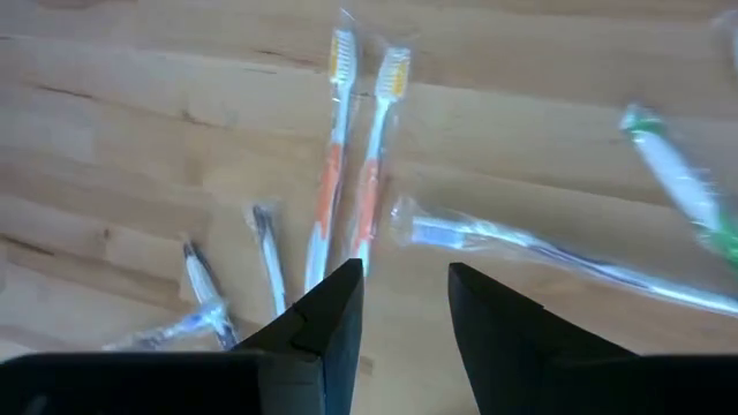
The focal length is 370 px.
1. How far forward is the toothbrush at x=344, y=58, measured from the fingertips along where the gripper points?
0.152 m.
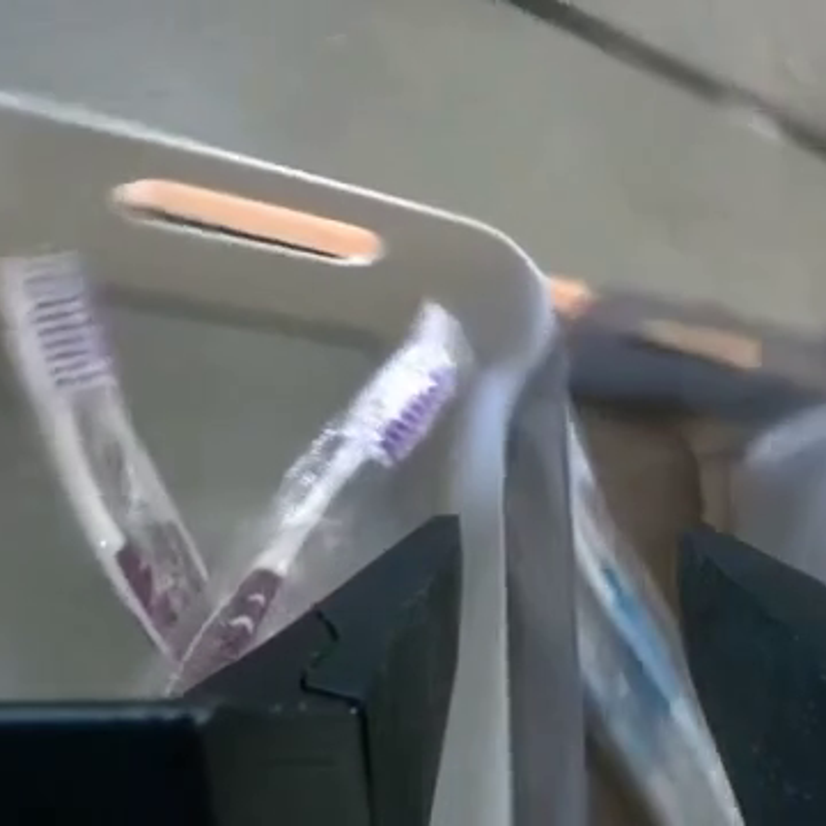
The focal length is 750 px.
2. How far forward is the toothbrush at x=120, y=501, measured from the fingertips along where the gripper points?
0.046 m.
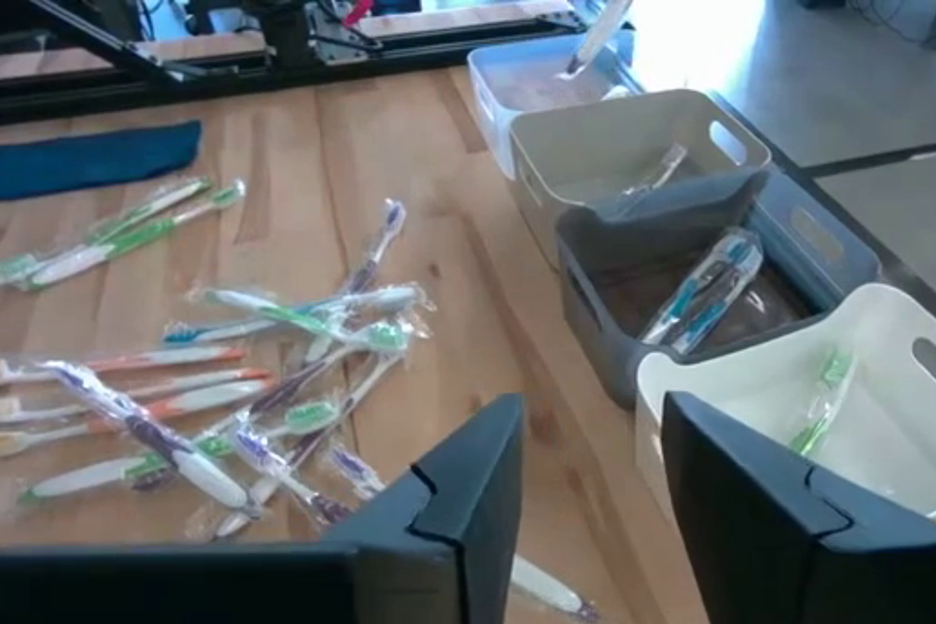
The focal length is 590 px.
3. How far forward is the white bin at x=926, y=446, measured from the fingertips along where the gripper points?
0.233 m.
